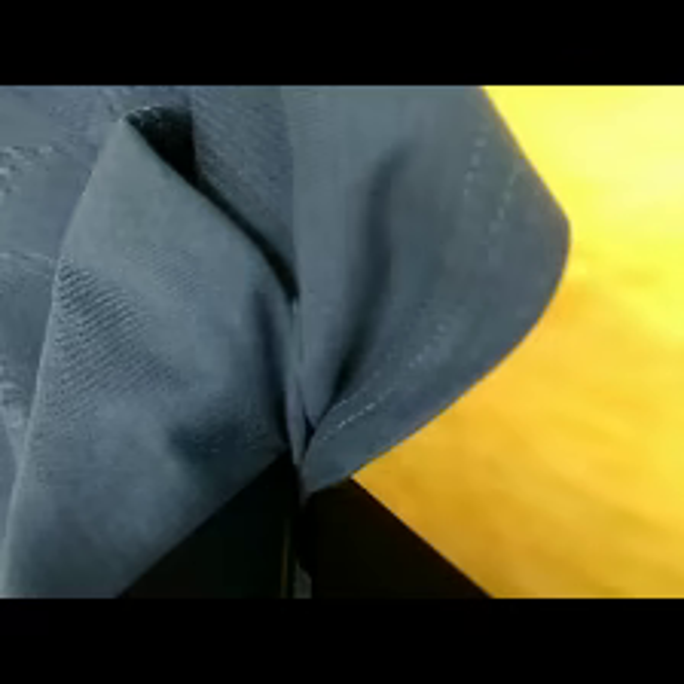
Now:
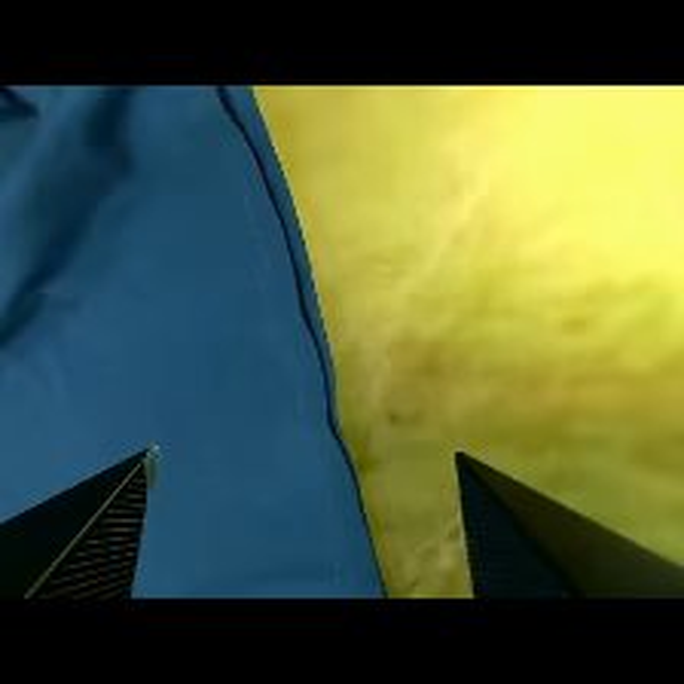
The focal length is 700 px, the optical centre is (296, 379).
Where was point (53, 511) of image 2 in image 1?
on the gripper
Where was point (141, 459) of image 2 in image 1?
on the gripper
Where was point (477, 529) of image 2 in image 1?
on the gripper
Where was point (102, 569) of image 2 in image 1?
on the gripper
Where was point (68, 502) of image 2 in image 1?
on the gripper
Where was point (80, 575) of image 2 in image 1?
on the gripper
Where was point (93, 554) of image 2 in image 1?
on the gripper
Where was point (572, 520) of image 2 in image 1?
on the gripper
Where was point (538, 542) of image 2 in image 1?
on the gripper
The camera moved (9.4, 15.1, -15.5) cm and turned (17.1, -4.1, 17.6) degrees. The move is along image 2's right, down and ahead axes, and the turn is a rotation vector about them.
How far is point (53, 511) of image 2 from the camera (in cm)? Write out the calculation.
Match in image 1: it moves with the camera, so can't triangulate
Estimated depth ≈ 15.3 cm
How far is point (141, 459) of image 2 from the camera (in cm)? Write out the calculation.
Match in image 1: it moves with the camera, so can't triangulate
Estimated depth ≈ 18.6 cm
